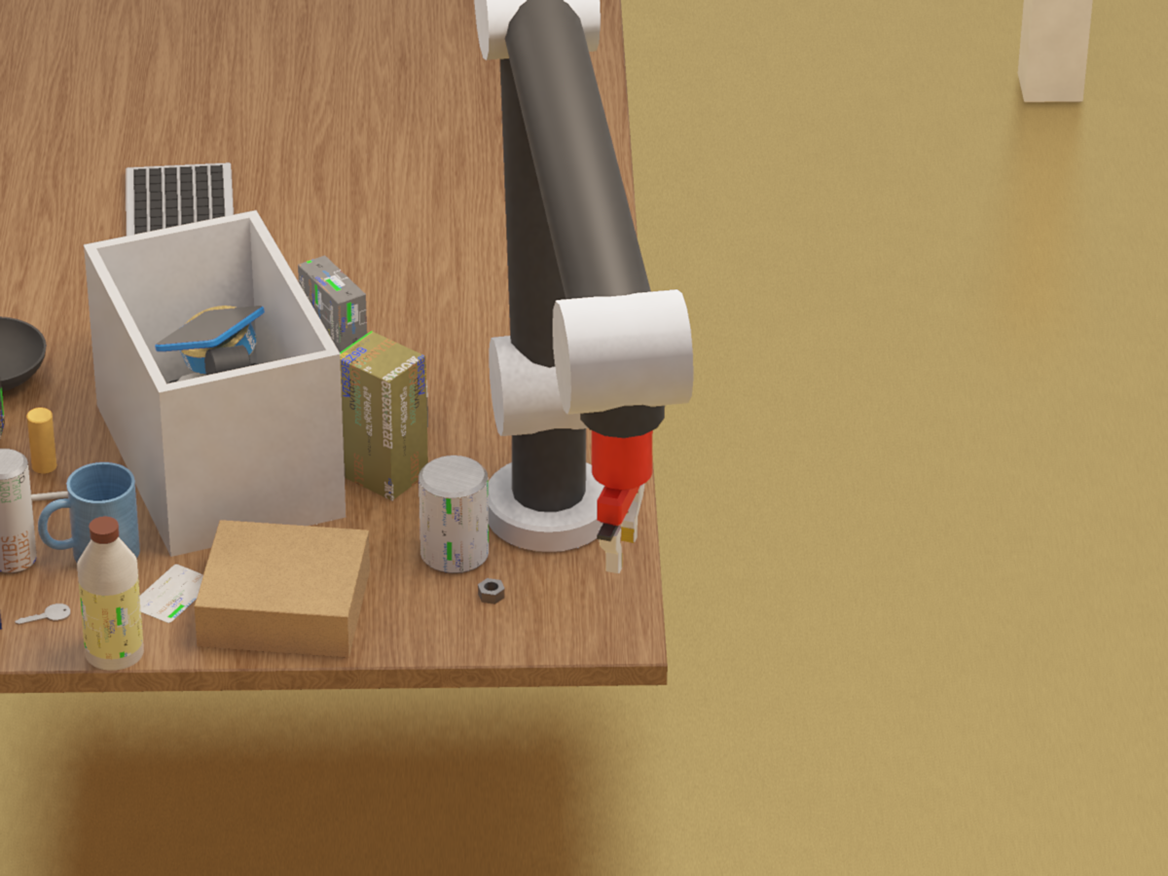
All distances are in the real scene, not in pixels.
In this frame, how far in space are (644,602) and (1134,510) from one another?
1.38 metres

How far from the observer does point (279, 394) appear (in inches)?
163.49

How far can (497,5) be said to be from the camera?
394.2cm

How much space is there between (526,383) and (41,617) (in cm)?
57.2

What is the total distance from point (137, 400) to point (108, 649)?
308 millimetres

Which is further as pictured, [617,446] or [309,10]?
[309,10]

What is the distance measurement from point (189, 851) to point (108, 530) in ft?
2.96

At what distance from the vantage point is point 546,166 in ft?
12.41

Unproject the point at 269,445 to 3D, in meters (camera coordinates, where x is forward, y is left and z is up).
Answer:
(4.186, 0.339, -0.008)

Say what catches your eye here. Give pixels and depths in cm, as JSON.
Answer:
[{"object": "can", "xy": [454, 514], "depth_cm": 415.0}, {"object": "key", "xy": [50, 614], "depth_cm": 413.5}]

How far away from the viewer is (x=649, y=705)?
16.456ft

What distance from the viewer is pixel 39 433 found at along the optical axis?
4308 millimetres

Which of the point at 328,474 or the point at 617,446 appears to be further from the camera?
the point at 328,474

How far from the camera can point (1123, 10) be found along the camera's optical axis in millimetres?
6463

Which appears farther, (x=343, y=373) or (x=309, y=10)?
(x=309, y=10)

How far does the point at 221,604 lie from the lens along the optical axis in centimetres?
406.7

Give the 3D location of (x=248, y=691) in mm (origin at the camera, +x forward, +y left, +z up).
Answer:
(5032, 434, -328)

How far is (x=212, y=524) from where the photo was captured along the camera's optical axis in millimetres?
4218
